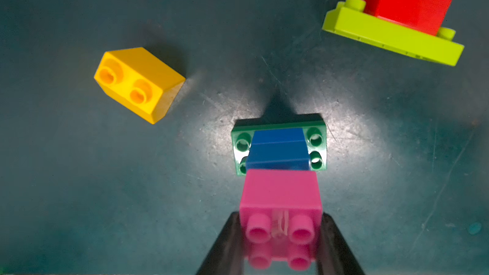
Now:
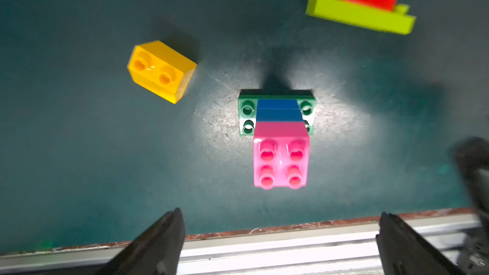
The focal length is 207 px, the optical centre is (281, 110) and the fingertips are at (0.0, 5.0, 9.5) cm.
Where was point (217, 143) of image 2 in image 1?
[203, 173]
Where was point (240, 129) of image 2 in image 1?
[232, 159]
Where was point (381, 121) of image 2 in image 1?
[404, 165]
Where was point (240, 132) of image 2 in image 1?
[232, 163]
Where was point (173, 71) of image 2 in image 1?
[149, 87]
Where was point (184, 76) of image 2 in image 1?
[166, 93]
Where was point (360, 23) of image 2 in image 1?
[389, 46]
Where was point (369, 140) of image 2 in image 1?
[387, 186]
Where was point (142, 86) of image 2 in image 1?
[117, 101]
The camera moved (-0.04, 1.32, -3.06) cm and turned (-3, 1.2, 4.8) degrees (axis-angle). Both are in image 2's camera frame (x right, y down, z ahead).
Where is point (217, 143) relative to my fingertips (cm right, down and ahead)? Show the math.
Same point in image 1: (203, 173)
Lens distortion: small
Corrected for the turn = (203, 173) rotated by (3, -1.2, -4.8) degrees = (204, 168)
Shift in y = 168 - 143 = 25 px
Pixels from centre = 168 - 110 = 58 px
Depth = (focal length * move down - pixels from centre * move ahead) / shift = (207 * 1.32 - 58 * (-3.06)) / 25 = (273.24 - (-177.48)) / 25 = 450.72 / 25 = 18.0 cm
Right of the camera ~ -5.6 cm
Down from the camera ~ 2.7 cm
Offset = (right, down, depth) - fingertips = (-5.6, 2.7, 18.0) - (0.0, 5.0, 9.5) = (-5.6, -2.3, 8.5) cm
Would the fingertips close on that exact spot? no
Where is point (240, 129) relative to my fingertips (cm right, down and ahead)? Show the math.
Same point in image 1: (232, 159)
Lens distortion: small
Corrected for the turn = (232, 159) rotated by (3, -1.2, -4.8) degrees = (232, 152)
Shift in y = 152 - 129 = 23 px
Pixels from centre = 152 - 110 = 42 px
Depth = (focal length * move down - pixels from centre * move ahead) / shift = (207 * 1.32 - 42 * (-3.06)) / 23 = (273.24 - (-128.52)) / 23 = 401.76 / 23 = 17.5 cm
Right of the camera = (x - centre x) * depth / focal length = (240 - 281) * 17.5 / 207 = -3.5 cm
Down from the camera = (y - centre y) * depth / focal length = (129 - 110) * 17.5 / 207 = 1.6 cm
Offset = (right, down, depth) - fingertips = (-3.5, 1.6, 17.5) - (0.0, 5.0, 9.5) = (-3.5, -3.4, 8.0) cm
Would the fingertips close on that exact spot? no
